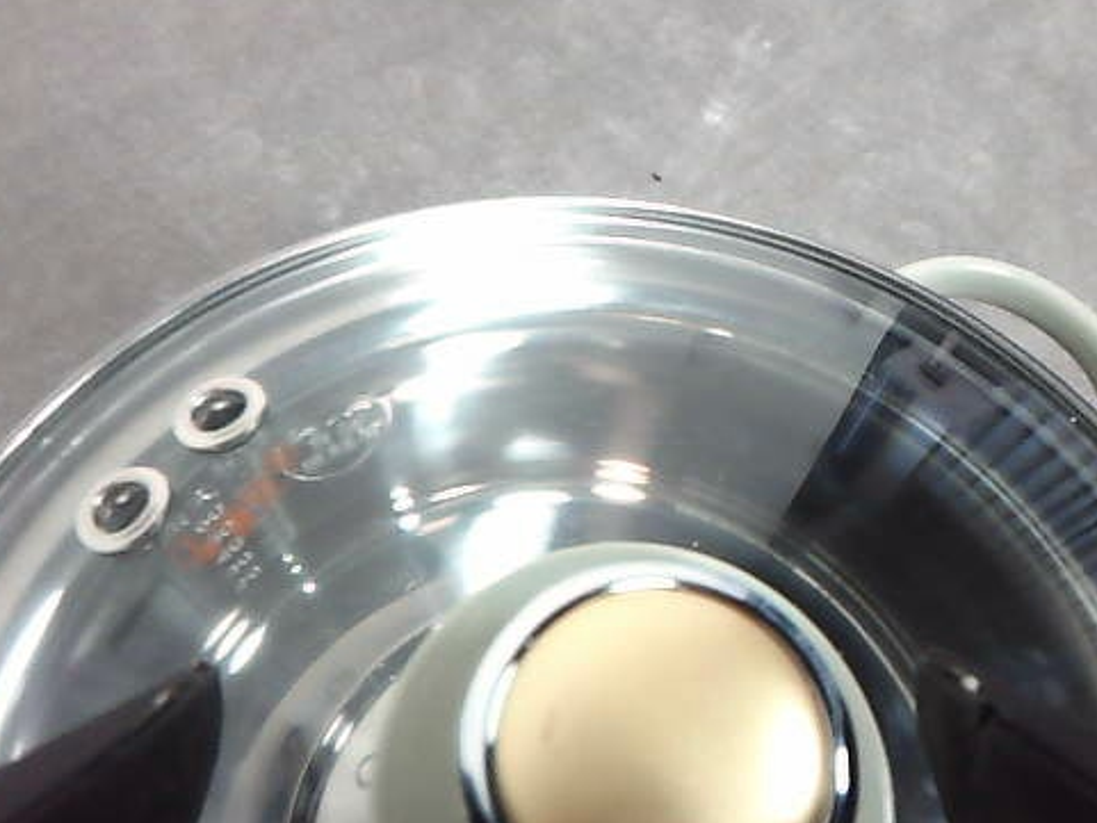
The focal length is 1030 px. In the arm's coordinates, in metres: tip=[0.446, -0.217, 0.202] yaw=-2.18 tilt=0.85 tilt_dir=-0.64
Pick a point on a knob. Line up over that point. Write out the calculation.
Knob: at (662, 760)
Going straight down, the gripper lands at: (570, 691)
Error right in the image ≈ 0.010 m
Error up in the image ≈ -0.011 m
Image right, in the arm's axes = (cos(yaw), sin(yaw)) = (cos(-2.18), sin(-2.18)) = (-0.572, -0.820)
Image up, in the arm's axes = (-sin(yaw), cos(yaw)) = (0.820, -0.572)
Move = error right * image right + error up * image up = 0.010 * (-0.572, -0.820) + (-0.011) * (0.820, -0.572) = (-0.015, -0.002) m
New position = tip + move = (0.446, -0.217) + (-0.015, -0.002) = (0.431, -0.219) m
Length of the move = sqrt((-0.015)^2 + (-0.002)^2) = 0.015 m
Already lined up (within 0.02 m)? 0.015 < 0.02, so yes
